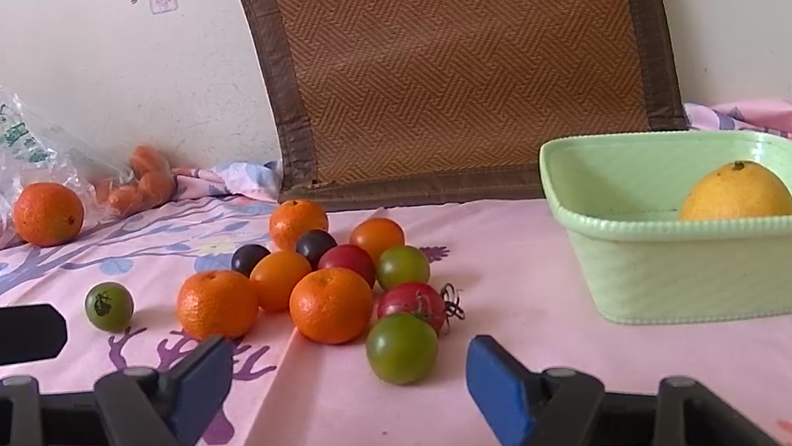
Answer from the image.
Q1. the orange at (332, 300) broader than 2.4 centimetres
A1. yep

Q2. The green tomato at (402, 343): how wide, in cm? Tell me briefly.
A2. Around 2.8 centimetres across.

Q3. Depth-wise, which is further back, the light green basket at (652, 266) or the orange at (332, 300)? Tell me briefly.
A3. That's the orange.

